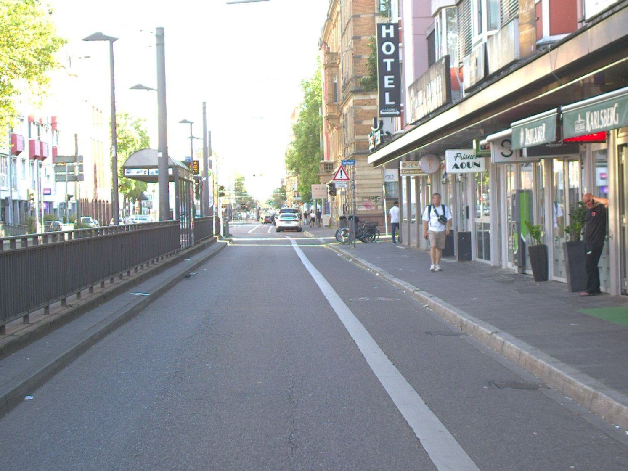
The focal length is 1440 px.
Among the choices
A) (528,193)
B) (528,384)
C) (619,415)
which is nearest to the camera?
(619,415)

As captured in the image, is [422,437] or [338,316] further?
[338,316]

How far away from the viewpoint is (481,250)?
36.3 m

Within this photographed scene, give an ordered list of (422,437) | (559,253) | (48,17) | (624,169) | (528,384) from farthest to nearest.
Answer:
(48,17) > (559,253) > (624,169) > (528,384) > (422,437)

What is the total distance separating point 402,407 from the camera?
11.1 metres

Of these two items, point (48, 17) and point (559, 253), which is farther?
point (48, 17)

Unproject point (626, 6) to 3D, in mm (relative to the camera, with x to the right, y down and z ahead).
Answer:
(3488, -2529, 16156)

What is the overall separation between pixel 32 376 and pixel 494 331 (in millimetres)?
7498

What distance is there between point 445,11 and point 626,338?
29064 millimetres

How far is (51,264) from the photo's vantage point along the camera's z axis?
16524mm

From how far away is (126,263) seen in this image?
79.8 feet

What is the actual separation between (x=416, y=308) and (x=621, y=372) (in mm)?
9477

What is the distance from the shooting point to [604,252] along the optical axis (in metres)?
21.8

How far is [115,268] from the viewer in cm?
2271

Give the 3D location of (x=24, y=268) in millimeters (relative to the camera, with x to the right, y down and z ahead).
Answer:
(-2984, 336, 14789)

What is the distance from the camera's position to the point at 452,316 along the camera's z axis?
20.0m

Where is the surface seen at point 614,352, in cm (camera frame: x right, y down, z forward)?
(285, 111, 1374)

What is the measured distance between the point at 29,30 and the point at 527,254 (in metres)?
49.5

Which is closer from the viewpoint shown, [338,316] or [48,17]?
[338,316]

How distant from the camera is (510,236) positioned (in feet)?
108

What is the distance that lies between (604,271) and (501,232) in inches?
576

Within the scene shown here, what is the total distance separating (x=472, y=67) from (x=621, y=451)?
2350 centimetres

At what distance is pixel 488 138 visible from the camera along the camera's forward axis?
31133 millimetres
